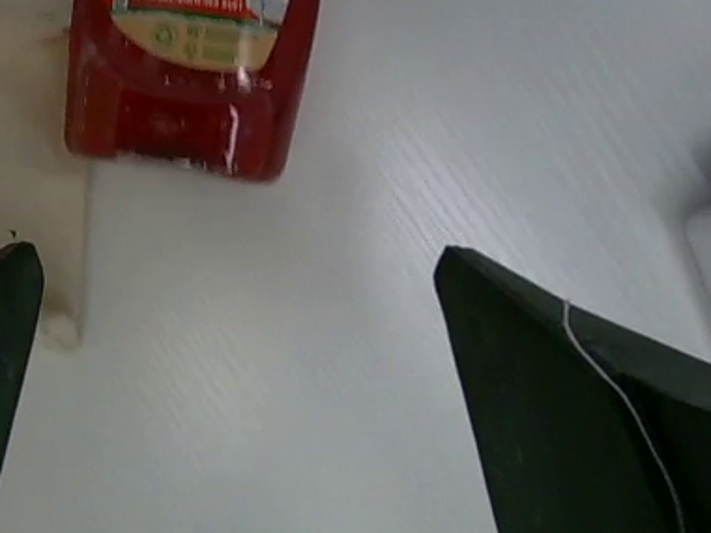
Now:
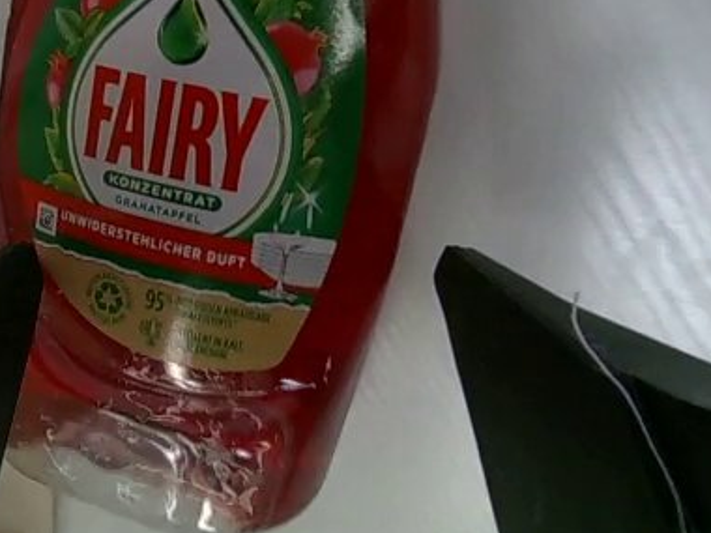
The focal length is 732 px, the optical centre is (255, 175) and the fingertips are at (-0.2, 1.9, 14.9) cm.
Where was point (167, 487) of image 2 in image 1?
[201, 147]
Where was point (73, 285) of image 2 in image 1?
[141, 33]
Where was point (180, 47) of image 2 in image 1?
out of view
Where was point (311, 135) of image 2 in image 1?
out of view
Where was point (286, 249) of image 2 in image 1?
out of view
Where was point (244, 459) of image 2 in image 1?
[246, 127]
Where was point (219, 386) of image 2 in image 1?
[229, 82]
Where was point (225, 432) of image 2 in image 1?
[234, 110]
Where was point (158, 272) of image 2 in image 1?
[193, 16]
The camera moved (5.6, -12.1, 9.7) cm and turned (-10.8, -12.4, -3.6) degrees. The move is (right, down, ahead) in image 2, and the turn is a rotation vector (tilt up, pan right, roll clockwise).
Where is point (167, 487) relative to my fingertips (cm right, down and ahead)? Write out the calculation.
In image 1: (201, 147)
Lens distortion: small
Corrected for the turn = (201, 147) rotated by (10.8, 12.4, 3.6) degrees = (368, 6)
Shift in y = 6 - 487 = -481 px
Pixels from centre = 6 - 175 = -169 px
Depth = (focal length * move down - pixels from centre * move ahead) / shift = (732 * (-12.1) - (-169) * 9.7) / (-481) = (-8857.2 - (-1639.3)) / (-481) = -7217.9 / (-481) = 15.0 cm
Right of the camera = (x - centre x) * depth / focal length = (167 - 255) * 15.0 / 732 = -1.8 cm
Down from the camera = (y - centre y) * depth / focal length = (487 - 175) * 15.0 / 732 = 6.4 cm
Offset = (right, down, depth) - fingertips = (-1.8, 6.4, 15.0) - (-0.2, 1.9, 14.9) = (-1.6, 4.5, 0.1) cm
If I closed now, would that point be between the fingertips? no
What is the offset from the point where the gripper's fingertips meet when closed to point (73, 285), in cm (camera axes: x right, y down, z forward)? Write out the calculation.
In image 1: (141, 33)
Lens distortion: small
Corrected for the turn = (141, 33) rotated by (10.8, 12.4, 3.6) degrees = (313, -118)
Shift in y = -118 - 285 = -403 px
Pixels from centre = -118 - 175 = -293 px
Depth = (focal length * move down - pixels from centre * move ahead) / shift = (732 * (-12.1) - (-293) * 9.7) / (-403) = (-8857.2 - (-2842.1)) / (-403) = -6015.1 / (-403) = 14.9 cm
Right of the camera = (x - centre x) * depth / focal length = (73 - 255) * 14.9 / 732 = -3.7 cm
Down from the camera = (y - centre y) * depth / focal length = (285 - 175) * 14.9 / 732 = 2.2 cm
Offset = (right, down, depth) - fingertips = (-3.7, 2.2, 14.9) - (-0.2, 1.9, 14.9) = (-3.5, 0.3, 0.0) cm
If I closed now, would that point be between the fingertips? maybe
